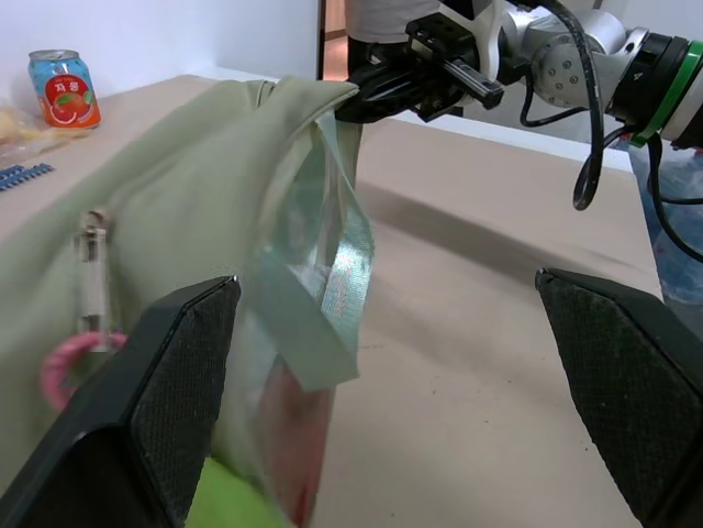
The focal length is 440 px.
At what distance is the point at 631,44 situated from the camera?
28.4cm

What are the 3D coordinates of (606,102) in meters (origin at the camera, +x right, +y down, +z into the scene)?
(0.173, -0.111, 0.294)

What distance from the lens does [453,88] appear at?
0.884 feet

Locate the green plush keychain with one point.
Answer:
[233,504]

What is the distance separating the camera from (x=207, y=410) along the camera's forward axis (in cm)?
8.1

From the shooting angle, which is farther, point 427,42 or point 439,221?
point 439,221

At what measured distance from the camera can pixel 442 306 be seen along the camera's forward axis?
32.5 centimetres

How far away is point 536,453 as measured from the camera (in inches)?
8.99

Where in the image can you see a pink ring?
(70,360)

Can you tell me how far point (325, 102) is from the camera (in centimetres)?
21.6

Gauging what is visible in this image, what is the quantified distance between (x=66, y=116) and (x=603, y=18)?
58.7 centimetres

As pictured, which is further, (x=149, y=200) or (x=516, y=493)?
(x=516, y=493)

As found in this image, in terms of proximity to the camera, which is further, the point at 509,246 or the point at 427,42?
the point at 509,246

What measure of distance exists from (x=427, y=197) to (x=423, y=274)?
0.144 metres

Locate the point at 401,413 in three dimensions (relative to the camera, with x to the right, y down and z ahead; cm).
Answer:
(2.7, 8.4, 24.5)

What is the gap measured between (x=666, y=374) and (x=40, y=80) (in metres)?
0.668

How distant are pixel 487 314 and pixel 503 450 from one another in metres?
0.113

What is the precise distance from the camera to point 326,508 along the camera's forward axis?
0.198 m

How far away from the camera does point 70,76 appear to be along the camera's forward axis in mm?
526
